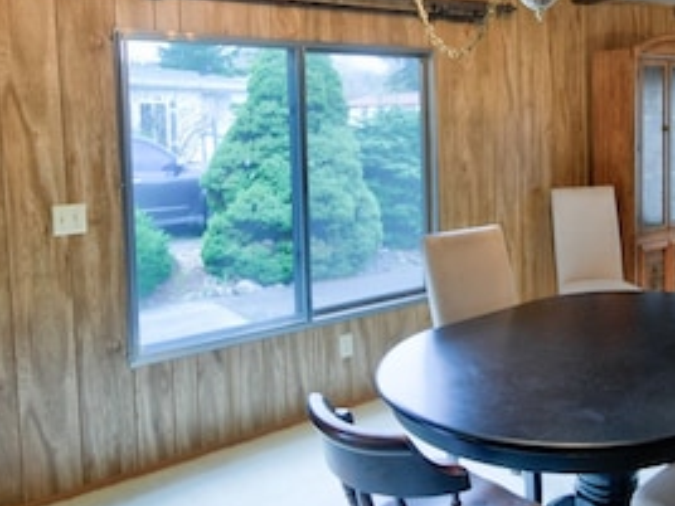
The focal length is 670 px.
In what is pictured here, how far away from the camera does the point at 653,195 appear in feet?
13.1

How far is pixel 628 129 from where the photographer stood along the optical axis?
3.77 metres

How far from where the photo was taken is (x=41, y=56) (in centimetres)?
270

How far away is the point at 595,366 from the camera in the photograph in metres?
1.92

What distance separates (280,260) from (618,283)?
183 centimetres

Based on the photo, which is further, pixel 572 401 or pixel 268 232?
pixel 268 232

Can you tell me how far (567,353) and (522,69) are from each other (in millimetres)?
2252

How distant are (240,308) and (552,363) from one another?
67.0 inches

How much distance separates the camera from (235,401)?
3324 mm

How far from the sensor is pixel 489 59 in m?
3.63

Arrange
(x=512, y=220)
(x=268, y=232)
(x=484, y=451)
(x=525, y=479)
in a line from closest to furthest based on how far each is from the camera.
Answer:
(x=484, y=451), (x=525, y=479), (x=268, y=232), (x=512, y=220)

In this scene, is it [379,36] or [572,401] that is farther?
[379,36]

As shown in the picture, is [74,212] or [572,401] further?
[74,212]

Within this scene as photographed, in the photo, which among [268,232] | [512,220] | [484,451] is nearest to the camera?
[484,451]

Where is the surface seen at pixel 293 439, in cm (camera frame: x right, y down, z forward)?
(-15, 81, 333)

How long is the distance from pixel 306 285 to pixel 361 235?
390 mm

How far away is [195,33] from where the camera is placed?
2.91 m

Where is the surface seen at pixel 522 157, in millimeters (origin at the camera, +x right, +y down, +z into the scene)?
(1118, -572, 3856)

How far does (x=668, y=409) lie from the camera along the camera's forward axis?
159cm

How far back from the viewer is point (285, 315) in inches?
134

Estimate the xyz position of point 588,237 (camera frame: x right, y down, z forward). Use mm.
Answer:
(1445, -81, 3675)

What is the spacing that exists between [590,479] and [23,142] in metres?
2.31

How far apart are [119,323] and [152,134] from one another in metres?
0.77
